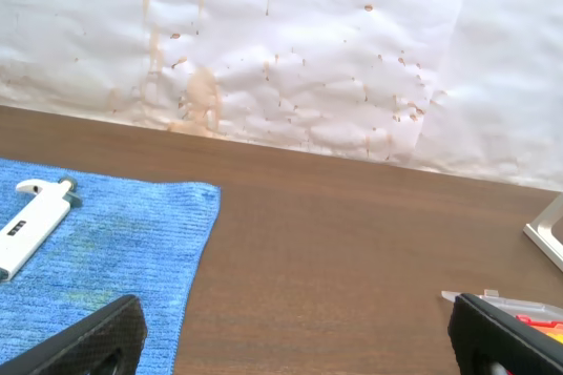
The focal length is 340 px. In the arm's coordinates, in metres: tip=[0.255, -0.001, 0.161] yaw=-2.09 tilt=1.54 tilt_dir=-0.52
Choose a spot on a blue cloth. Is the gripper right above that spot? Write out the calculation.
Blue cloth: at (122, 248)
Where the gripper would land: below the picture
Error right in the picture: about -0.148 m
Error up in the picture: about 0.185 m
Picture right, in the arm's axes = (cos(yaw), sin(yaw)) = (cos(-2.09), sin(-2.09)) = (-0.496, -0.868)
Picture up, in the arm's axes = (-sin(yaw), cos(yaw)) = (0.868, -0.496)
Move = error right * picture right + error up * picture up = -0.148 * (-0.496, -0.868) + 0.185 * (0.868, -0.496) = (0.234, 0.037) m
Target = tip + move = (0.255, -0.001) + (0.234, 0.037) = (0.489, 0.036) m
Distance to move = sqrt(0.234^2 + 0.037^2) = 0.237 m
Lined up (within 0.02 m)? 0.237 >= 0.02, so no
